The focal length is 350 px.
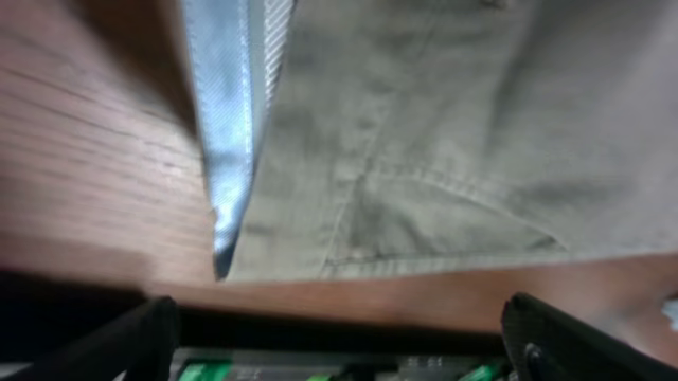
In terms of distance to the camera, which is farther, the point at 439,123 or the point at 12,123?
the point at 439,123

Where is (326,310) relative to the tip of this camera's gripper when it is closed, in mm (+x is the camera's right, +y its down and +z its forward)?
(-8, 40, 116)

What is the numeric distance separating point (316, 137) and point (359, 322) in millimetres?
159

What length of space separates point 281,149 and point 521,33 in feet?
0.29

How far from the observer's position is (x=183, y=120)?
104 mm

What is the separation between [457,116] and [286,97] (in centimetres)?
6.3

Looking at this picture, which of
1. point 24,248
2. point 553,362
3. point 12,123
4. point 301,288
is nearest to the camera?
point 553,362

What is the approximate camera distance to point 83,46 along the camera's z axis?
85 millimetres

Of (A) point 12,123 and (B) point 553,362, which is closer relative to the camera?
(B) point 553,362

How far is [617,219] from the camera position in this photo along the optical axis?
21.3 centimetres

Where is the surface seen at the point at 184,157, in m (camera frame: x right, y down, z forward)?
(-0.052, -0.011, 0.114)

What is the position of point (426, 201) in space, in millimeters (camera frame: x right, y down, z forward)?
(39, 5, 158)

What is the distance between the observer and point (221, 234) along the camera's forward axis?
0.14 m

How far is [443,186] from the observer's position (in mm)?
154

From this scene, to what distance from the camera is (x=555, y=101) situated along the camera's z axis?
132 millimetres

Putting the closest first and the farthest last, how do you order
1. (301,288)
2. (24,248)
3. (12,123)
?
1. (12,123)
2. (24,248)
3. (301,288)

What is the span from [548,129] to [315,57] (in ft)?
0.34

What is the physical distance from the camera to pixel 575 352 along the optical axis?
6.6 cm

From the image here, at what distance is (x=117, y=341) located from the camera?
72 mm

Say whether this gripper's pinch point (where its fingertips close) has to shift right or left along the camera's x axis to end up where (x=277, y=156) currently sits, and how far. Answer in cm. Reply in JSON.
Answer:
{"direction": "left", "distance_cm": 2.2}

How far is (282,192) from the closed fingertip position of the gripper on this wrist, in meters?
0.06

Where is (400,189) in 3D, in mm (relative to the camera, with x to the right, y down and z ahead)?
(25, -1, 149)

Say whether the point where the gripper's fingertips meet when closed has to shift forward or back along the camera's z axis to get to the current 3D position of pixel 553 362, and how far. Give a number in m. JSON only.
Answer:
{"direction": "back", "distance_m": 0.023}

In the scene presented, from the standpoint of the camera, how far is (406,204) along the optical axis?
0.515 feet

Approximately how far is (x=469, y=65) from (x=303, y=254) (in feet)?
0.35

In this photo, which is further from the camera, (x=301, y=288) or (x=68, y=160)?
(x=301, y=288)

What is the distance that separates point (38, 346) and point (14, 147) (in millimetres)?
128
